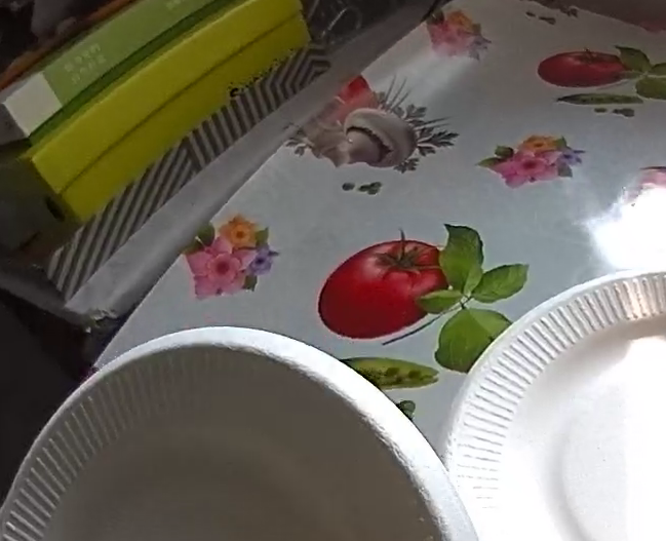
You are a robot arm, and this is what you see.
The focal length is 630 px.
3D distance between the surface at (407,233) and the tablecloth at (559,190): 84 mm
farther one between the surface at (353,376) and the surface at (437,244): the surface at (437,244)
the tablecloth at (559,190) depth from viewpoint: 323 mm
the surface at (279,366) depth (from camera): 153 mm
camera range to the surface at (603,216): 296 mm
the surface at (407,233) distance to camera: 339 mm
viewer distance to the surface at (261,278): 359 mm
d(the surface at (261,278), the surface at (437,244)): 102 mm
